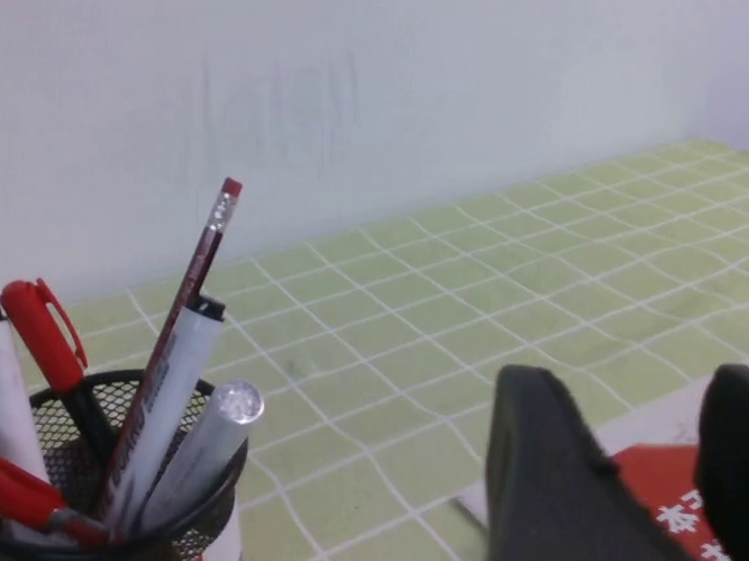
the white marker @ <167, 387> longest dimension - 8cm.
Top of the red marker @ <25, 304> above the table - 14cm.
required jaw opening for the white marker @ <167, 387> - 2cm.
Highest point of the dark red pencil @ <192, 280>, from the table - 16cm.
